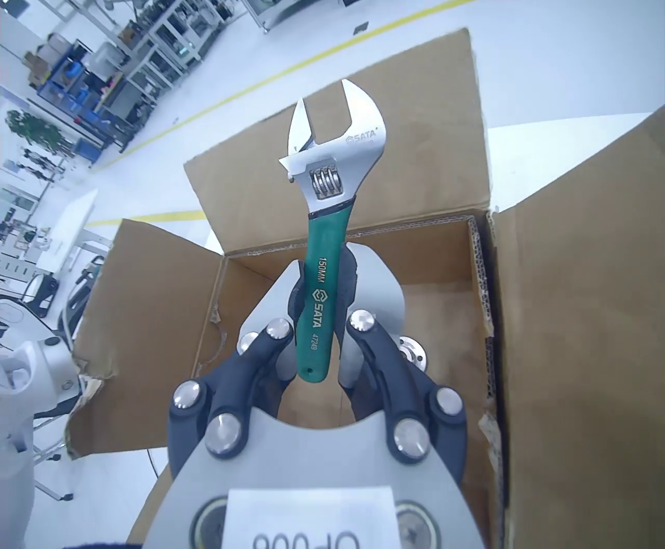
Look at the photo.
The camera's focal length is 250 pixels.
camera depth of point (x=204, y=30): 3.87 m
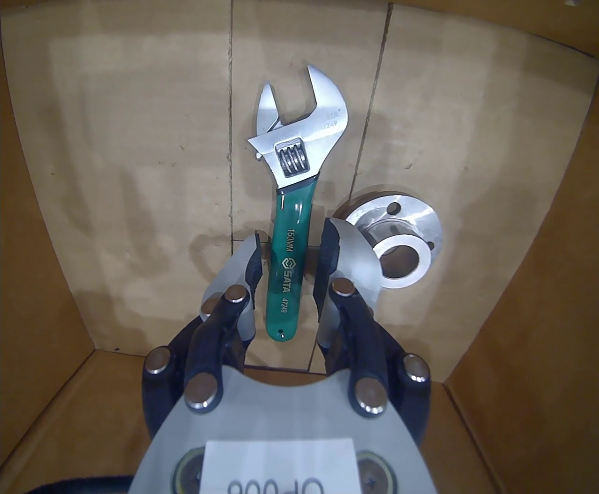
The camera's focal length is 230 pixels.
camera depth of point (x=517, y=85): 0.09 m
